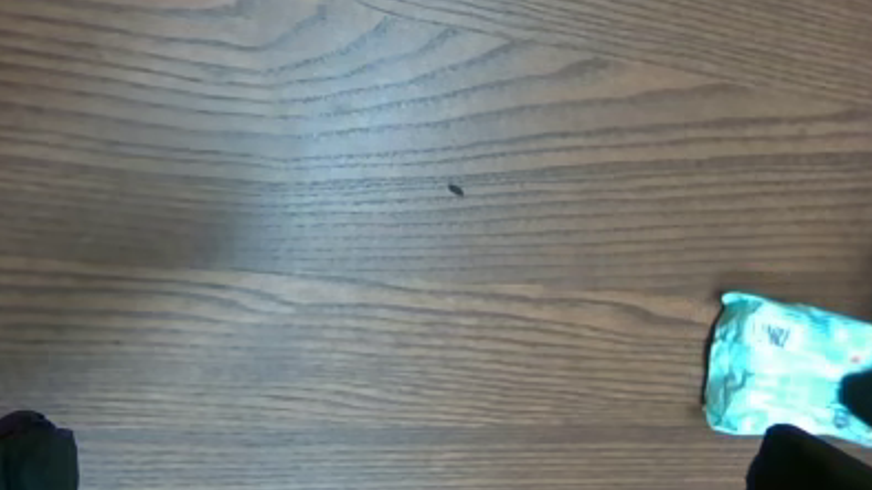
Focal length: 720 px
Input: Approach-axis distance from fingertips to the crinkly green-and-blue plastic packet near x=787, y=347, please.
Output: about 25.0 cm
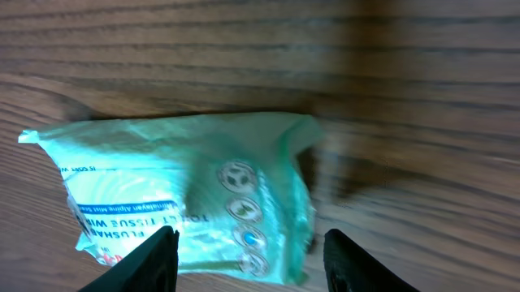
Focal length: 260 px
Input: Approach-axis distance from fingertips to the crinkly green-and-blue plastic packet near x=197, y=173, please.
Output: about 1.1 cm
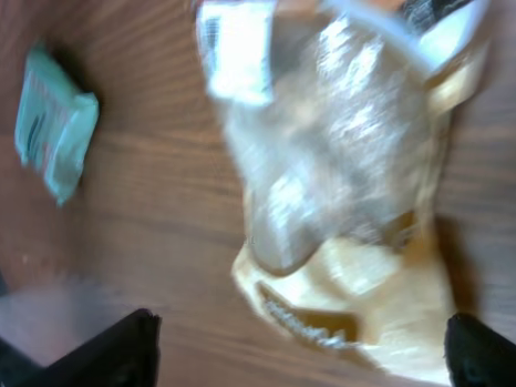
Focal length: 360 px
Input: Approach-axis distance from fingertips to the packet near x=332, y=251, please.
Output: about 7.0 cm
